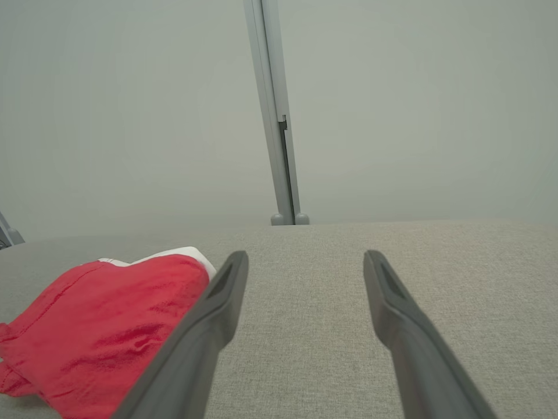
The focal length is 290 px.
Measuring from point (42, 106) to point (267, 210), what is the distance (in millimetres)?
677

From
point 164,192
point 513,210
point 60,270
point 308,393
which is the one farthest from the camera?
point 164,192

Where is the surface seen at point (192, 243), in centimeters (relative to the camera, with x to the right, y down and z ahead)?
(-14.0, 5.6, 46.7)

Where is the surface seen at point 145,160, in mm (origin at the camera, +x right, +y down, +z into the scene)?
(-378, -135, 846)

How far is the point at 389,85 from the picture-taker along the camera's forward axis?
640 millimetres

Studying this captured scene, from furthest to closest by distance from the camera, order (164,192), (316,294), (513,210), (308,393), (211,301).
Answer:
1. (164,192)
2. (513,210)
3. (316,294)
4. (308,393)
5. (211,301)

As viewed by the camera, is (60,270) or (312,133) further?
(312,133)

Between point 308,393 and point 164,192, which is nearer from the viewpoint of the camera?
point 308,393

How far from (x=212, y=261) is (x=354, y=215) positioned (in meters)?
0.499

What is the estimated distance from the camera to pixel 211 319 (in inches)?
2.96

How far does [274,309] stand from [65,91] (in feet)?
2.817

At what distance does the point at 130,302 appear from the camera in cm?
27.4

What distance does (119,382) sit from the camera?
21.9 cm

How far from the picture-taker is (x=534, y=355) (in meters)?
0.204

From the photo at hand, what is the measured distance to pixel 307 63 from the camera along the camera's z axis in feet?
2.159

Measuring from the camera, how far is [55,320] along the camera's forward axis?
26.4 centimetres

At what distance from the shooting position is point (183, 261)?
1.022 feet

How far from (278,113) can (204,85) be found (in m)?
0.189

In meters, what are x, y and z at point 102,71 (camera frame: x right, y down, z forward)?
(-0.438, -0.342, 0.758)

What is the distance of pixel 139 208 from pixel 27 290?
1.764ft

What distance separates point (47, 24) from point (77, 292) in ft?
2.539

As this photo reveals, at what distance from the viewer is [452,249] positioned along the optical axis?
355 mm
